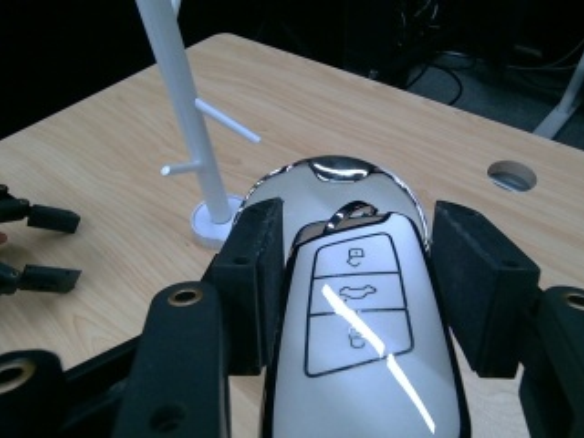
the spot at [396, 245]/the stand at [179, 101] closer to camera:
The spot at [396, 245].
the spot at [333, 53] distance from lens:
61.7 inches.
